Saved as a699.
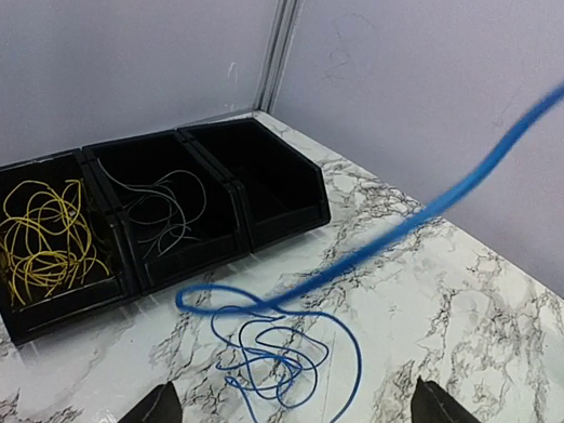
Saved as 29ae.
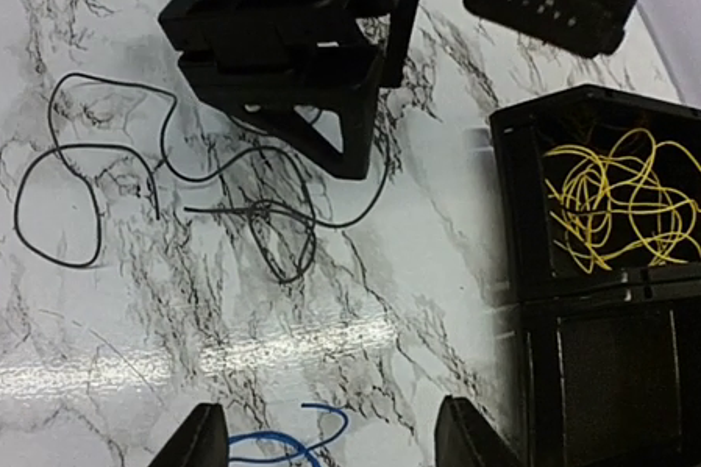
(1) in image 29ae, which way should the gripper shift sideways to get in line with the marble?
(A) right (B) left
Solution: (B) left
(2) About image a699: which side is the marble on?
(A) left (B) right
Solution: (B) right
